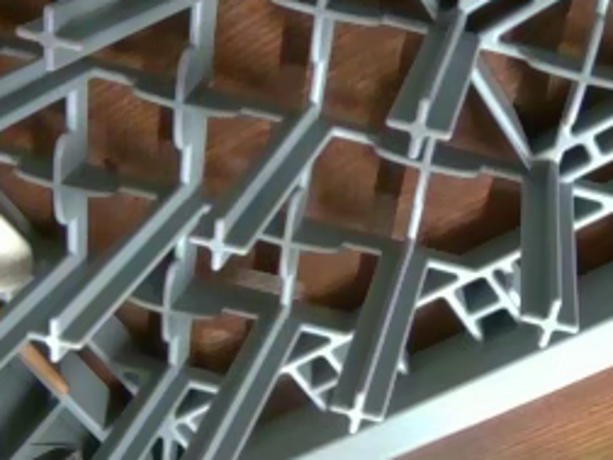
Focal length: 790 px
Is point (40, 8) farther from the camera than the rack lattice @ (424, 86), or is it the other way around?
Point (40, 8).

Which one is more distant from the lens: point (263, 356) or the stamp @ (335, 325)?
The camera can't see the stamp from here.

Is point (407, 244) more in the foreground than point (100, 400)? Yes or no?
Yes.

